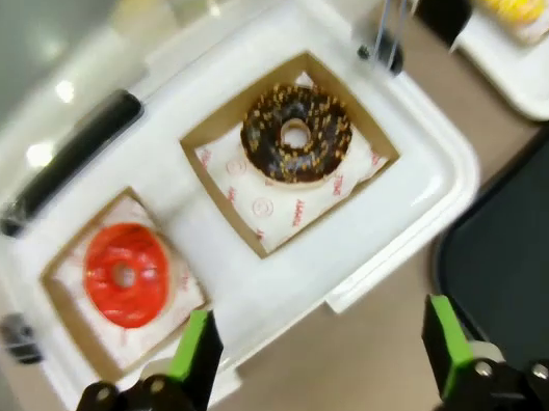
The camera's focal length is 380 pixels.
> Find the real distance, not the image one, between the red-glazed donut at <127, 275> and the spot at pixel <182, 171>.
Around 0.109 m.
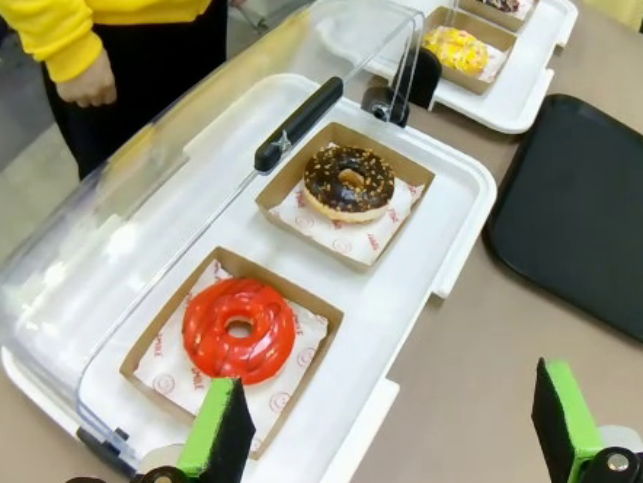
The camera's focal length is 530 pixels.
> Find the real distance, not the image one, between the red donut at <237, 328> and the spot at pixel <329, 172>.
Around 0.186 m.
